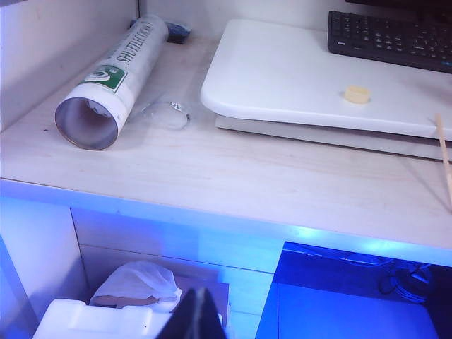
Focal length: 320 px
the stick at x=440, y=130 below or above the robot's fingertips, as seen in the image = above
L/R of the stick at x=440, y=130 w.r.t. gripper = right
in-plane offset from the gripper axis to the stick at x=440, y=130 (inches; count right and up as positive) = (10.8, -3.0)
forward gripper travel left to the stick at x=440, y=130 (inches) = 12.9
